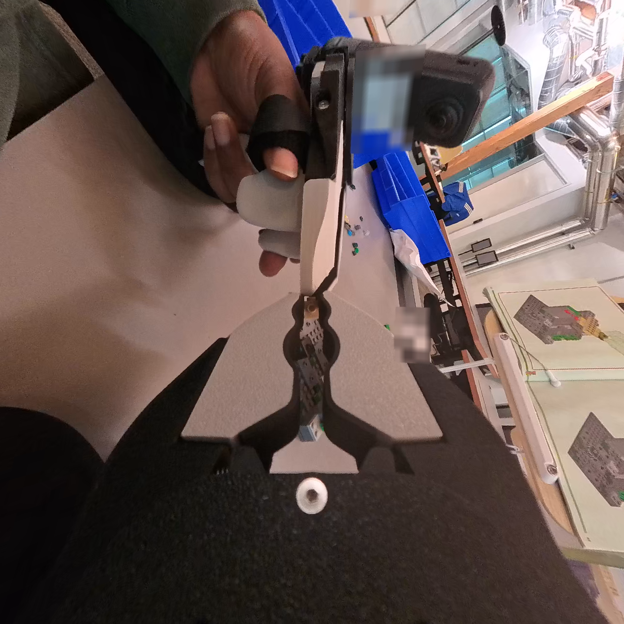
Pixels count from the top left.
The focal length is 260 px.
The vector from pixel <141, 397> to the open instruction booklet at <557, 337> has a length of 554 mm.
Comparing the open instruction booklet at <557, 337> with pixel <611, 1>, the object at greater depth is pixel <611, 1>.
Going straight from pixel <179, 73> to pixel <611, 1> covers 5406 mm.
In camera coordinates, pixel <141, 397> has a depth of 147 mm.
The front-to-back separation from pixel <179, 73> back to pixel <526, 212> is 4294 mm.
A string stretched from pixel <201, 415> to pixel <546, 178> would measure 6559 mm.
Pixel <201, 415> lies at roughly 68 mm from the camera.
